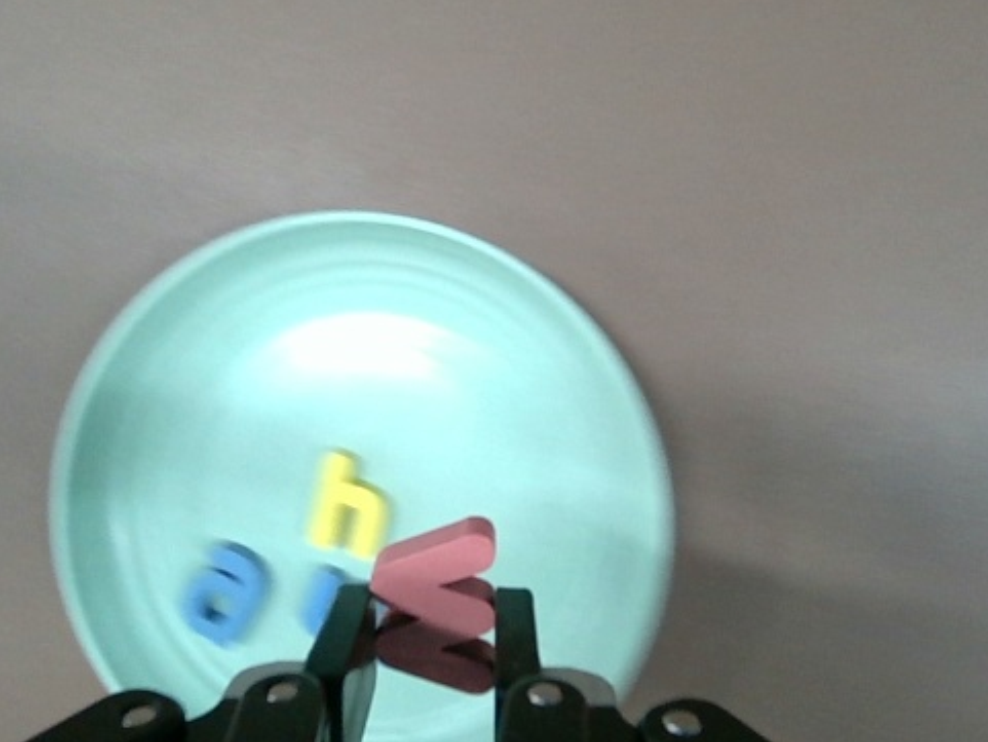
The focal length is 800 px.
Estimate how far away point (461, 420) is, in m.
0.271
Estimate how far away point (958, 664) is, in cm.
26.6
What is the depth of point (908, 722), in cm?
26.8
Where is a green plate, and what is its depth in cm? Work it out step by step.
Position in the image: (383, 338)
Endpoints: (54, 474), (660, 442)
Span in the image = √((660 - 54)² + (474 - 442)²) = 607 px
Real span ≈ 19.6 cm
Depth = focal length × real span / span in the image = 800 × 19.6 / 607 = 25.8 cm
